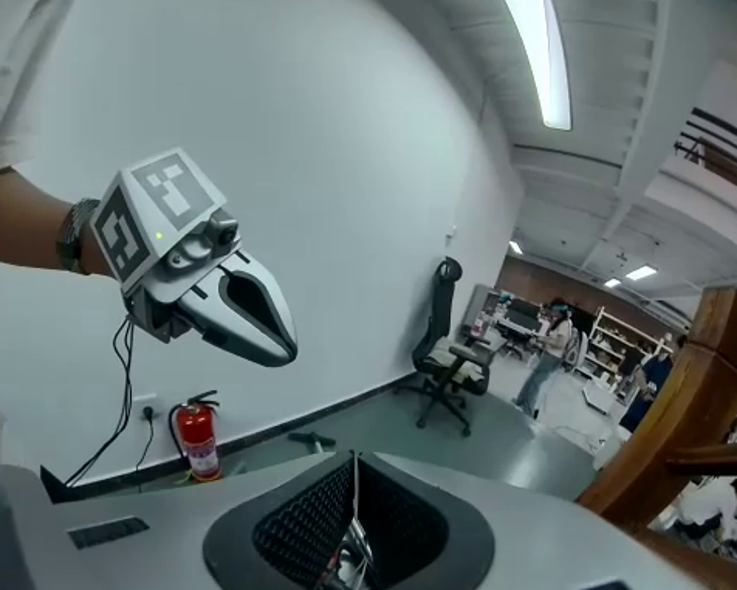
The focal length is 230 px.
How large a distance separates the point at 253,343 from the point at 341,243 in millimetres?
873

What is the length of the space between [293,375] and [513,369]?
4449mm

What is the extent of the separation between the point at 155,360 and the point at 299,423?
83.7 centimetres

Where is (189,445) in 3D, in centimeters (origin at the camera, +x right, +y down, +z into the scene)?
(-63.1, 50.4, 58.3)

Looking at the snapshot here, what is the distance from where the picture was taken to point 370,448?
1159 millimetres

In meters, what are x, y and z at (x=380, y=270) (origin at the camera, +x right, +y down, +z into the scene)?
(0.061, -0.131, 1.243)

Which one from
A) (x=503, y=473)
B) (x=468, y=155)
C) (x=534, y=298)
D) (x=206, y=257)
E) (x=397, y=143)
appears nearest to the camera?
(x=206, y=257)

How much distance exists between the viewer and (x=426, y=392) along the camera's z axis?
1.696 m

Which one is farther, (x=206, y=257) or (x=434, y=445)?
(x=434, y=445)

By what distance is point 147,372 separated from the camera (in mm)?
550

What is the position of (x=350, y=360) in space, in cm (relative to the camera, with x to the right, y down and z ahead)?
(-10.2, 37.4, 131.1)

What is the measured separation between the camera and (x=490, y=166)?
71.46 inches

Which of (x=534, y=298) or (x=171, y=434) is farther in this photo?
(x=534, y=298)

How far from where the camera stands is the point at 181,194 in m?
0.137

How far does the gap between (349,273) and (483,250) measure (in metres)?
1.770

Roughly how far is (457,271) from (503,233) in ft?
4.855

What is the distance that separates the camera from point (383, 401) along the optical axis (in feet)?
5.324

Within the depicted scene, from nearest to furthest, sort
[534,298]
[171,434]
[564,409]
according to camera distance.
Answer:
1. [171,434]
2. [564,409]
3. [534,298]

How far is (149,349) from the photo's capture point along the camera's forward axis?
1.796 feet

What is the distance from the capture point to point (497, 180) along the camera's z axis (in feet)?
6.635

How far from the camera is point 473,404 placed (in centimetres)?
191.3

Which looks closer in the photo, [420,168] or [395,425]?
[420,168]

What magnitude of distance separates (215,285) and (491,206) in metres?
2.464
